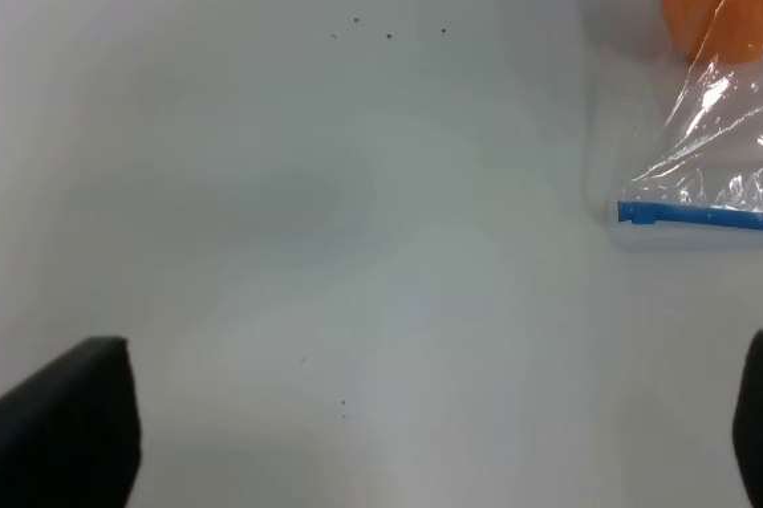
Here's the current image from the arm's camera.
Q: how far are the fingertips from the bag at (741, 137) (cm)? Format: JSON
=> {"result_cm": 41.3}
